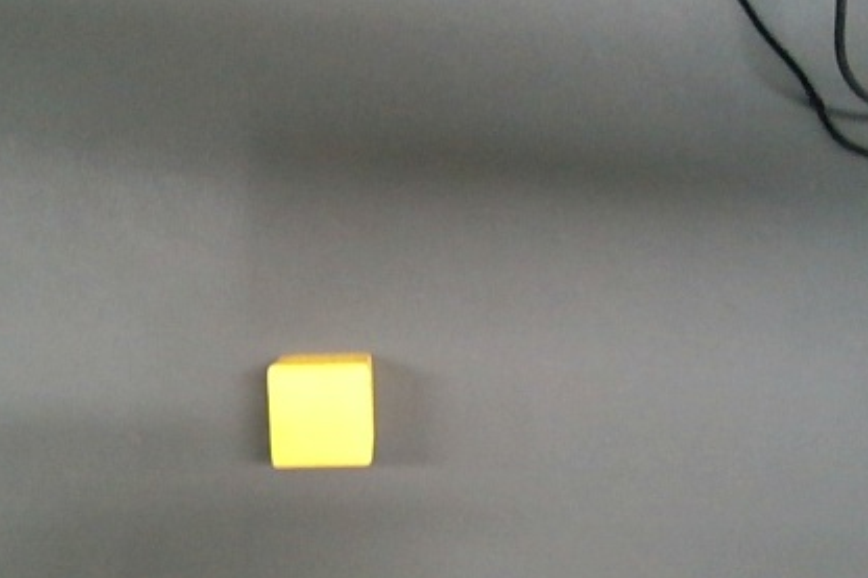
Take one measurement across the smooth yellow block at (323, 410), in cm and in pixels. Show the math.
Real size ≈ 5.0 cm
Opposite edges: (270, 412), (372, 409)
Size in pixels = √((372 − 270)² + (412 − 409)²) = 102 px
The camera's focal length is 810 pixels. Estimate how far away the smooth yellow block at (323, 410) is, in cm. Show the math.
Depth = focal length × real size ÷ size in pixels = 810 × 5.0 ÷ 102 = 39.7 cm
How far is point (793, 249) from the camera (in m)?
0.441
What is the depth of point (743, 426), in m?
0.448
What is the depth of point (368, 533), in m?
0.451
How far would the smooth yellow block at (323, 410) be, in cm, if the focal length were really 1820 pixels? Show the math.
Depth = focal length × real size ÷ size in pixels = 1820 × 5.0 ÷ 102 = 89.2 cm
